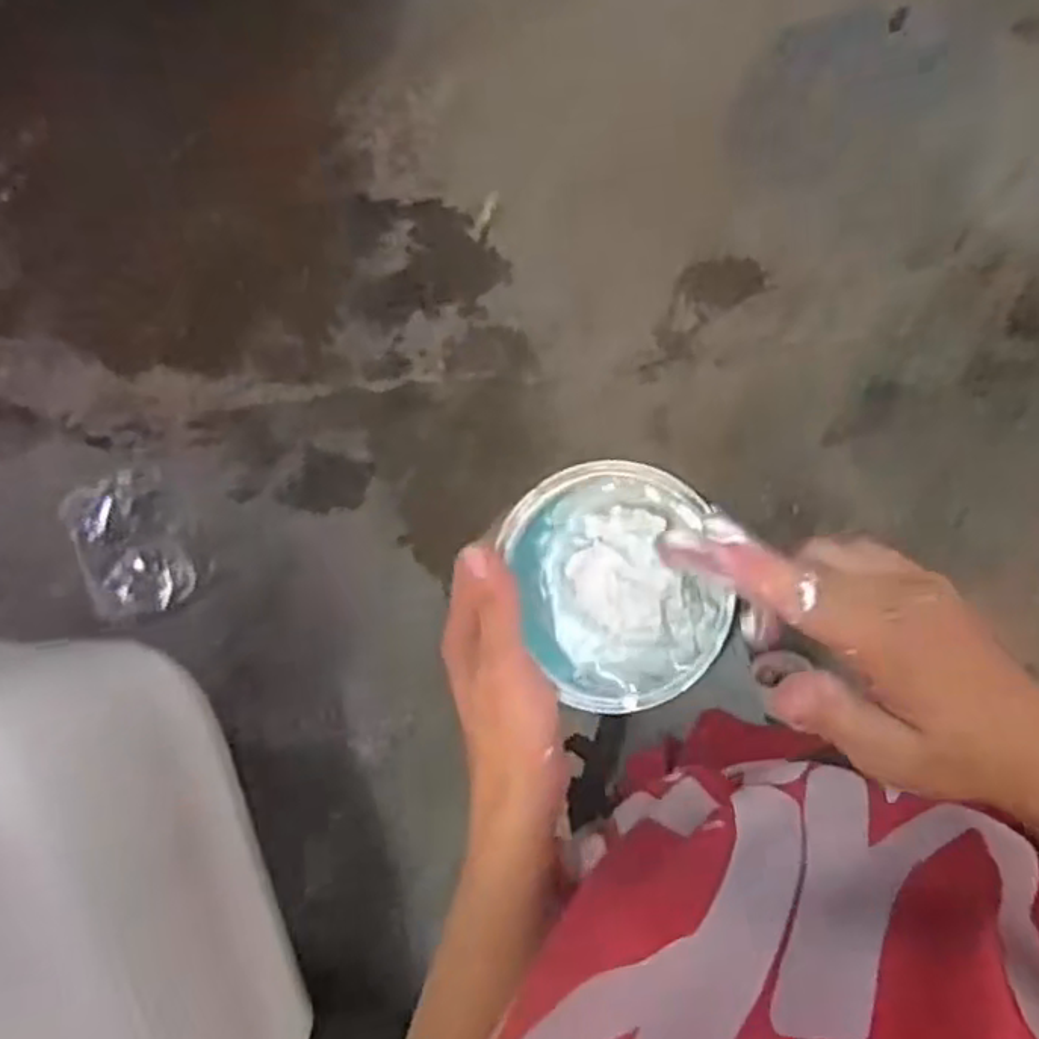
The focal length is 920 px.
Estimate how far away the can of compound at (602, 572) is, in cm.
45.0
